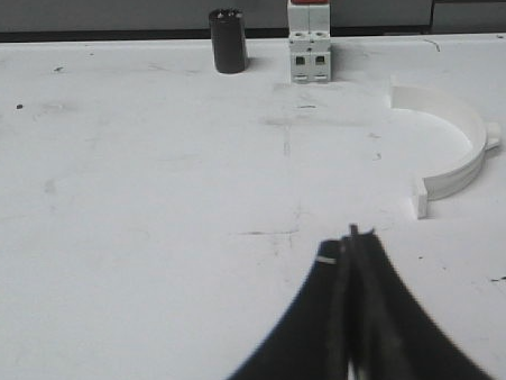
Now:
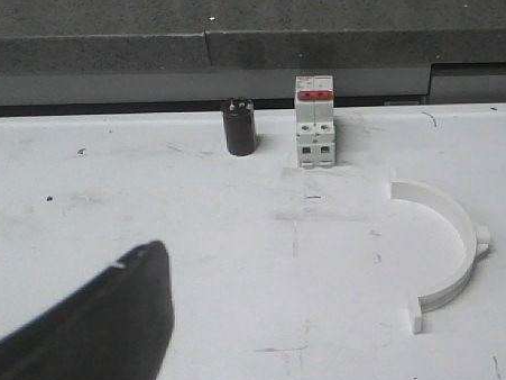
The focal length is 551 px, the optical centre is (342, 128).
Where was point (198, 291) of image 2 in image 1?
[176, 183]
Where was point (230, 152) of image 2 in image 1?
[218, 70]
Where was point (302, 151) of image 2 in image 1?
[295, 62]
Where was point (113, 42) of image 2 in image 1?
out of view
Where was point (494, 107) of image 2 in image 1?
[500, 36]
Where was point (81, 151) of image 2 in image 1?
[57, 69]
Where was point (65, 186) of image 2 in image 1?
[38, 96]
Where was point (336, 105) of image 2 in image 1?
[332, 37]
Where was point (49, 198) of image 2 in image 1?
[20, 106]
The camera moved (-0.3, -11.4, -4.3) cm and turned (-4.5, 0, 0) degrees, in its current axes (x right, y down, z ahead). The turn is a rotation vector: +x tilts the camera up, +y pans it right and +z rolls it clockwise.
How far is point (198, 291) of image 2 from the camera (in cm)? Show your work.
In image 1: (176, 183)
Lens distortion: small
Corrected for the turn = (176, 183) rotated by (4.5, 0, 0) degrees = (177, 140)
Shift in y = 140 - 291 = -151 px
Pixels from centre = 140 - 128 = 12 px
Depth = (focal length * move down - pixels from centre * move ahead) / shift = (551 * (-11.4) - 12 * (-4.3)) / (-151) = (-6281.4 - (-51.6)) / (-151) = -6229.8 / (-151) = 41.3 cm
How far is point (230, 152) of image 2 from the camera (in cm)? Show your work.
In image 1: (218, 70)
Lens distortion: small
Corrected for the turn = (218, 70) rotated by (4.5, 0, 0) degrees = (217, 26)
Shift in y = 26 - 152 = -126 px
Pixels from centre = 26 - 128 = -102 px
Depth = (focal length * move down - pixels from centre * move ahead) / shift = (551 * (-11.4) - (-102) * (-4.3)) / (-126) = (-6281.4 - 438.6) / (-126) = -6720 / (-126) = 53.3 cm
